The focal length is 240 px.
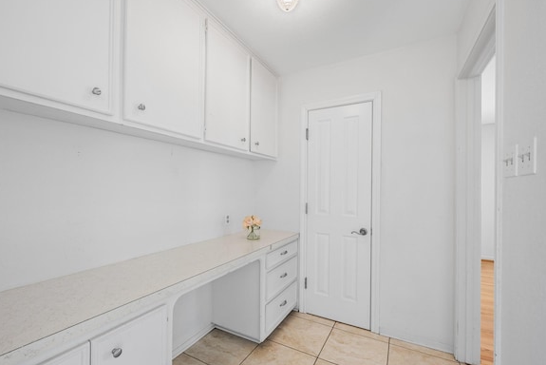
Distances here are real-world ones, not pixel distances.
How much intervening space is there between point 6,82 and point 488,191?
5759 millimetres

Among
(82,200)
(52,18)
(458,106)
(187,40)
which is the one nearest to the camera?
(52,18)

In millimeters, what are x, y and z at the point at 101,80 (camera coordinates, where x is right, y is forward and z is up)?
(-782, 1075, 461)

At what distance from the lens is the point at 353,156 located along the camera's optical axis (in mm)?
2239

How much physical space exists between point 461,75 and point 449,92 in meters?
0.18

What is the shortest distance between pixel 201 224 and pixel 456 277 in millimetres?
2025

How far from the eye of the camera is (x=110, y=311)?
33.4 inches

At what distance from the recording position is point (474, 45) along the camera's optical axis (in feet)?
4.80

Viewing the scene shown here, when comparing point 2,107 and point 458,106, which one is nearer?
point 2,107

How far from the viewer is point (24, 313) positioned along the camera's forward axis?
32.1 inches

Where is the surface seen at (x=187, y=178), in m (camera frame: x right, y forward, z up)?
(-0.69, 1.90, 0.03)

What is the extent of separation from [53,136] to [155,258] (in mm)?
864

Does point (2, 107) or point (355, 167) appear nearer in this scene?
point (2, 107)

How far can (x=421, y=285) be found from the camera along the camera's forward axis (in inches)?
77.5

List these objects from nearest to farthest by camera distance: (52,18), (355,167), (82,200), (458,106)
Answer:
(52,18), (82,200), (458,106), (355,167)

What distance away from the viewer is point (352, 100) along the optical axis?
7.43ft

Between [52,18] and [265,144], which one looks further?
[265,144]

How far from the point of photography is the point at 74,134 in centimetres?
123

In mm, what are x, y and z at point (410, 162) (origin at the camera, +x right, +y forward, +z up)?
(1157, 2039, 168)

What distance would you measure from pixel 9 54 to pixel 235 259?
135cm

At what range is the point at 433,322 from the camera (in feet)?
6.29

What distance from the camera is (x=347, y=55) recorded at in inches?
88.2

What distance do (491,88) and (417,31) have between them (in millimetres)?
1798
